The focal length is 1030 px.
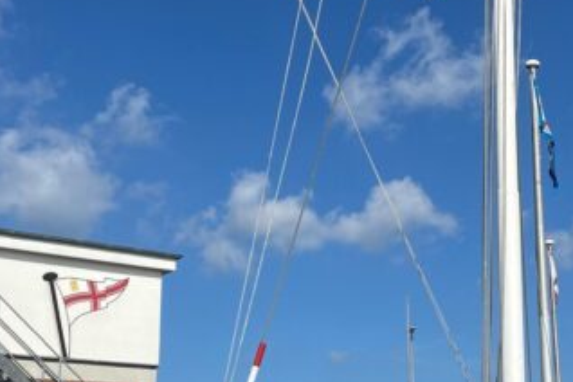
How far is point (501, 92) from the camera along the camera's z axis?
6698 mm

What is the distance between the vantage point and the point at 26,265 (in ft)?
84.6

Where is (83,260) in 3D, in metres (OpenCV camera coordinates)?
(-5.09, 1.76, 26.58)

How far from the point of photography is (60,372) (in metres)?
25.5

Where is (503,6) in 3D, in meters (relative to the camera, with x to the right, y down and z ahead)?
(1.47, -1.25, 6.91)

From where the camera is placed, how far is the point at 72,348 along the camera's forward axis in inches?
1024

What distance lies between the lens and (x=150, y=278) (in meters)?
27.7

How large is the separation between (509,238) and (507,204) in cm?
22

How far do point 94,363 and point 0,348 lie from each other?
131 inches

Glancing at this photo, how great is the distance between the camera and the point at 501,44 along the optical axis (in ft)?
22.3

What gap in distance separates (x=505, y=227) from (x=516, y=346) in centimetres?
75

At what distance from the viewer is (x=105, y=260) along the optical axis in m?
26.8

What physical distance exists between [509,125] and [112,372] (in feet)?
69.7

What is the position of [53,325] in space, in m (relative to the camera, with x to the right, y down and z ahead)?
(-5.70, 3.30, 25.87)

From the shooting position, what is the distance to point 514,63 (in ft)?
22.5

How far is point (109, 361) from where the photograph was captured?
26.5 meters

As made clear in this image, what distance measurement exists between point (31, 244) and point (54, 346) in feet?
8.46
